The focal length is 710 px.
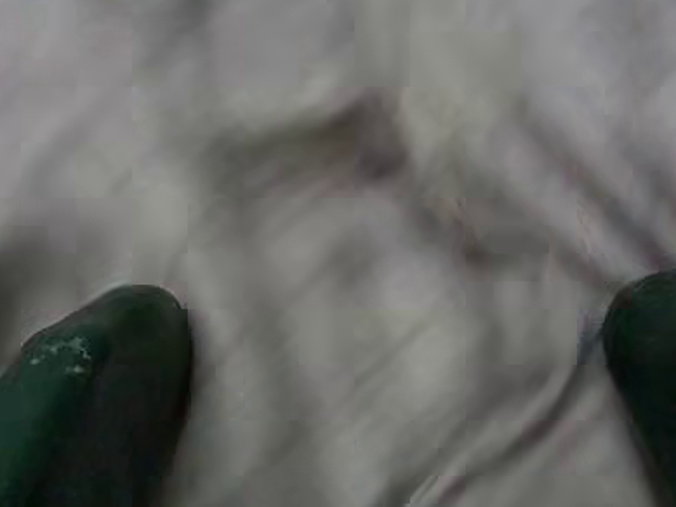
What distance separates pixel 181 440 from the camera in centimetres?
9.4

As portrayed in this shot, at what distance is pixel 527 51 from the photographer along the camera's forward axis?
0.323 ft

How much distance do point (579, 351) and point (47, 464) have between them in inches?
2.77

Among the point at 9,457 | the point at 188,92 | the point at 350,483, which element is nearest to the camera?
the point at 9,457

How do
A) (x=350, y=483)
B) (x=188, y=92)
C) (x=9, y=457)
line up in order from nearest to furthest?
(x=9, y=457) < (x=350, y=483) < (x=188, y=92)

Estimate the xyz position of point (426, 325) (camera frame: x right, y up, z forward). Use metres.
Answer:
(0.013, -0.011, 0.102)

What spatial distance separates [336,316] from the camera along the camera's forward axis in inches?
4.07

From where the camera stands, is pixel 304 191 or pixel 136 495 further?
pixel 304 191

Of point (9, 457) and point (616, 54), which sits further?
point (616, 54)

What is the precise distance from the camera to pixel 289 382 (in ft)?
0.322

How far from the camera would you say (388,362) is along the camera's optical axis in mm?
100

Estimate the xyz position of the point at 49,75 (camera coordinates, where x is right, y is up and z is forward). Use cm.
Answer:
(-5.9, 3.6, 14.6)

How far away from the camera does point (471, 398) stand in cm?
9.8

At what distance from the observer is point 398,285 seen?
0.104 m

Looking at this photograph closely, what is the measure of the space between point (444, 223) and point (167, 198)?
0.043 m

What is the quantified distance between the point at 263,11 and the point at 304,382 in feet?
0.199

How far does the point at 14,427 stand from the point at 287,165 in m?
0.059

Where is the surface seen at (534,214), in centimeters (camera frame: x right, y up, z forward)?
(2.8, 0.5, 9.9)

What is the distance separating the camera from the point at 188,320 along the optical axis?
0.101 m

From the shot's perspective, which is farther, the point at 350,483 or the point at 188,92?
the point at 188,92

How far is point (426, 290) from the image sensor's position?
104mm

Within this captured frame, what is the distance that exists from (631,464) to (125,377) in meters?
0.066

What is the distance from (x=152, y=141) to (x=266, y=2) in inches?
1.16
